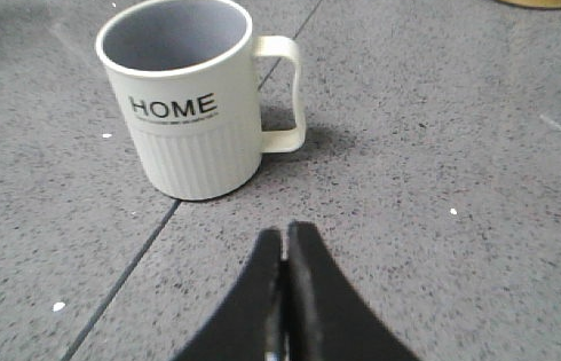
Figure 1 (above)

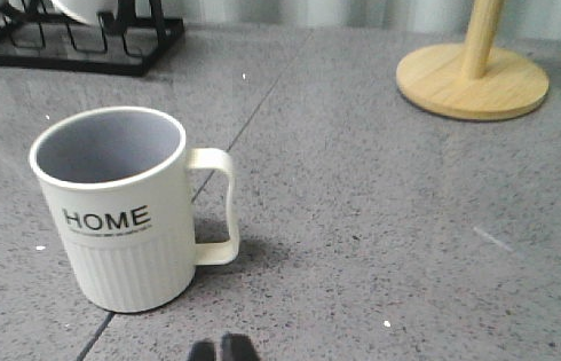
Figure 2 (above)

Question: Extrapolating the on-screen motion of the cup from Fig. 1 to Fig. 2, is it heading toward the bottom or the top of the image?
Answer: The bottom

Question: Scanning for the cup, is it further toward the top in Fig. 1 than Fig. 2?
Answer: Yes

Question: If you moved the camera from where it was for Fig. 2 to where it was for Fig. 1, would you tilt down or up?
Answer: Down

